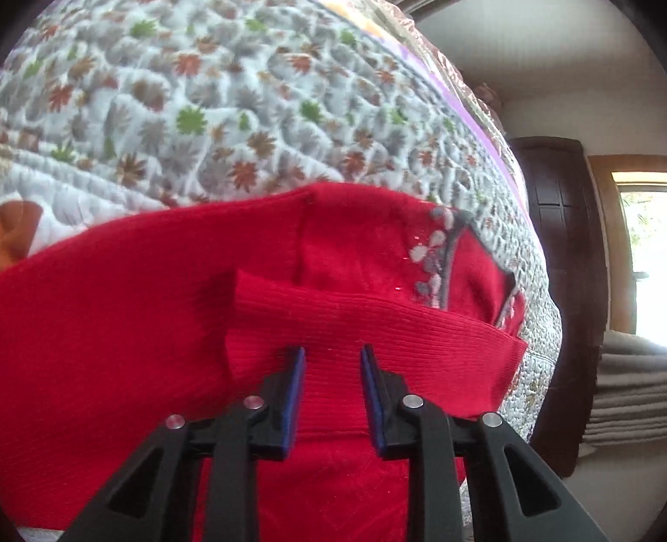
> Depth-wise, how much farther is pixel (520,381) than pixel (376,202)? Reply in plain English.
Along the optical axis, pixel (520,381) is offset behind pixel (376,202) by 34.0 centimeters.
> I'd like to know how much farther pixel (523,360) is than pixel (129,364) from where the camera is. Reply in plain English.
Along the viewing axis, pixel (523,360) lies beyond pixel (129,364) by 38.7 centimeters.
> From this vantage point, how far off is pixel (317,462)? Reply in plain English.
Looking through the camera, pixel (317,462) is about 12.5 centimeters away.
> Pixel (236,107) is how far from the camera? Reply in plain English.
The z-distance from the camera to pixel (236,107) is 9.4 centimeters.
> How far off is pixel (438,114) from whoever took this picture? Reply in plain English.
Pixel (438,114) sits 15.9 centimeters from the camera.
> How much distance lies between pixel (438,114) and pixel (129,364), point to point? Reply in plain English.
The direct distance between pixel (438,114) and pixel (129,364) works out to 23.4 centimeters.
